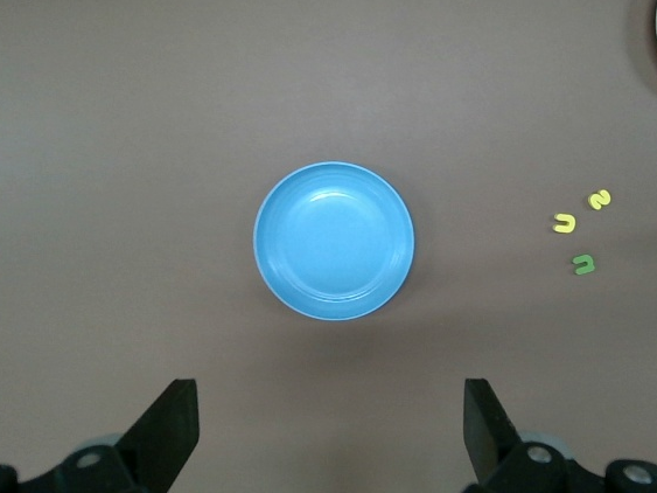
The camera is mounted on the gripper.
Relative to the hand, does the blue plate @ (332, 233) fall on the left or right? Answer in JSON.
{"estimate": "left"}
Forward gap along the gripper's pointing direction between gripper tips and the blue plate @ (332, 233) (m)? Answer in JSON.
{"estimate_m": 0.410}
